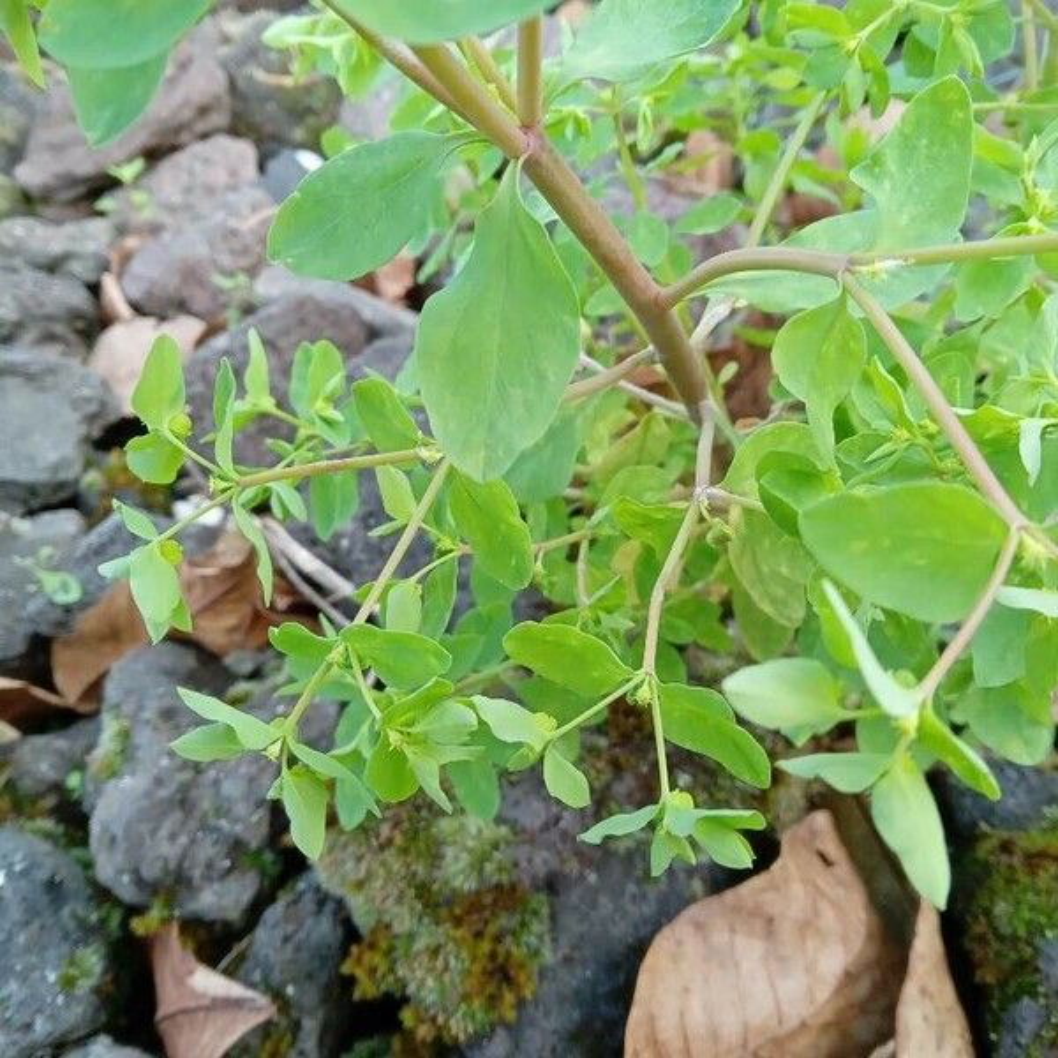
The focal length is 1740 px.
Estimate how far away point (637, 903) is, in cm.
27.5
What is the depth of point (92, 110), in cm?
20.4
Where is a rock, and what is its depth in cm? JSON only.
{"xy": [171, 796], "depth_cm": 29.8}
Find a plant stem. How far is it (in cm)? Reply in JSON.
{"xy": [937, 404], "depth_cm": 19.7}
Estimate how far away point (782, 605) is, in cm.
23.5
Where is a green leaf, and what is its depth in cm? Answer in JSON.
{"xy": [499, 342], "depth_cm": 20.6}
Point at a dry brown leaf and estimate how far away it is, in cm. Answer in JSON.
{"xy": [773, 963], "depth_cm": 26.4}
